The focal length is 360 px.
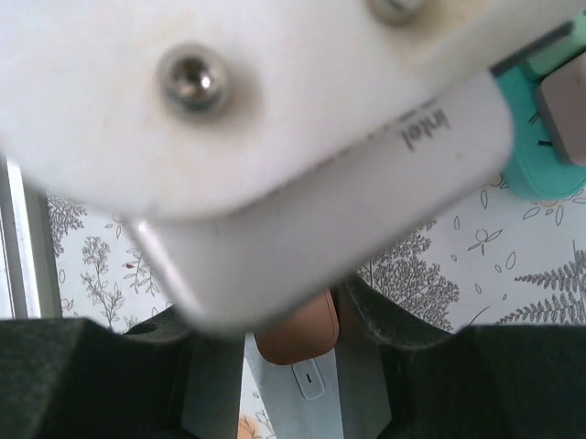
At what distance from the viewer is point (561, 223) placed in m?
0.20

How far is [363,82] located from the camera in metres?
0.03

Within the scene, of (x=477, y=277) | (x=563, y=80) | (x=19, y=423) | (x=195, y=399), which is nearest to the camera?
(x=19, y=423)

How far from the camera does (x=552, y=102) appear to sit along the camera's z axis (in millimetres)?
150

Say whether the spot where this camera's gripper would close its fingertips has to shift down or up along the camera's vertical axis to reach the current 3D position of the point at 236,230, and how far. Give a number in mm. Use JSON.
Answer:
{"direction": "up", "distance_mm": 18}

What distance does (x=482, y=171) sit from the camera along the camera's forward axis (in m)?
0.04

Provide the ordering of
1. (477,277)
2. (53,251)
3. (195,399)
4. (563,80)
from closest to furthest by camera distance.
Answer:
(195,399) → (563,80) → (477,277) → (53,251)

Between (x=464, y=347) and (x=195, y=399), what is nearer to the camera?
(x=464, y=347)

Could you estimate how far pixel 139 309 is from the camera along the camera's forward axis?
0.21 m

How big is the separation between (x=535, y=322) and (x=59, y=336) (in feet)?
0.75

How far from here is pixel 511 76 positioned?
16.7 centimetres

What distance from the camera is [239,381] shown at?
0.381 ft

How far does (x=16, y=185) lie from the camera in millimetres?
221

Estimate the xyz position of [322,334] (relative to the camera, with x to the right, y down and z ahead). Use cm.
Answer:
(0.9, 3.8, 11.8)

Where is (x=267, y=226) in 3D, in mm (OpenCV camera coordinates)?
(-3, 1, 38)

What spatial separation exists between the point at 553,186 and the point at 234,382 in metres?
0.16

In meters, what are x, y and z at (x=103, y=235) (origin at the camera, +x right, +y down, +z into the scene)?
(-0.116, 0.011, 0.216)

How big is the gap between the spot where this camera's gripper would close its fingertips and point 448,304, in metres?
0.11

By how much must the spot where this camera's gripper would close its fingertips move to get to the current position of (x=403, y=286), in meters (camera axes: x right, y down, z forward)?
(0.063, 0.020, 0.053)

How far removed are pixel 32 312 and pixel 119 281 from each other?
0.06m

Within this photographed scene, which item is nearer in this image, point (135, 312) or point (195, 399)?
point (195, 399)

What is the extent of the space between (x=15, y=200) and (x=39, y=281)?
0.172 feet

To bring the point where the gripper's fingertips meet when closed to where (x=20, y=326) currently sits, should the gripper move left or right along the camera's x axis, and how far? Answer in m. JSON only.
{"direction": "left", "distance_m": 0.025}

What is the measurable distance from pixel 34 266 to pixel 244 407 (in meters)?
0.15

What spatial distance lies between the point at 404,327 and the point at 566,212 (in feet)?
0.58

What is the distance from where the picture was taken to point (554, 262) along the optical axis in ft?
0.64

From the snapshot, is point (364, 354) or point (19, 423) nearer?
point (19, 423)
